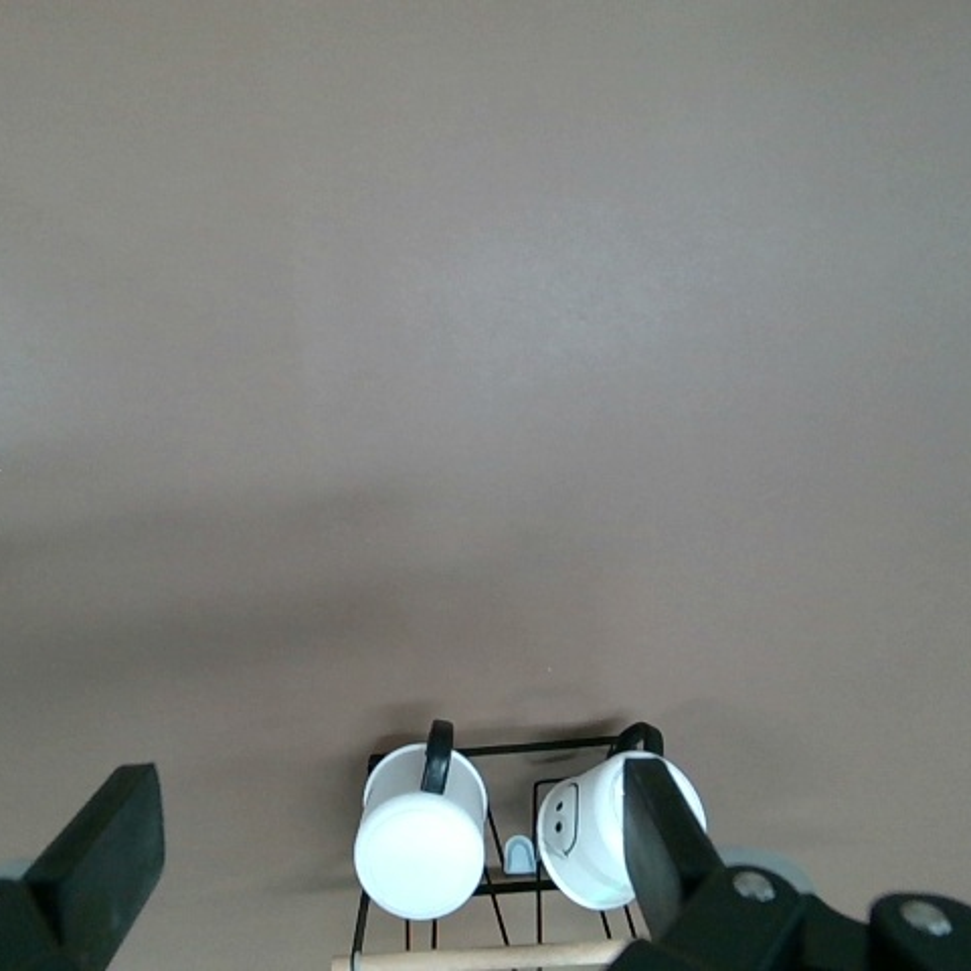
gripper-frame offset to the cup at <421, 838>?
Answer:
left by 2 mm, then down by 209 mm, then forward by 326 mm
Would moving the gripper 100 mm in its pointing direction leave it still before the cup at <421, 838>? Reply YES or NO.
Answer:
YES
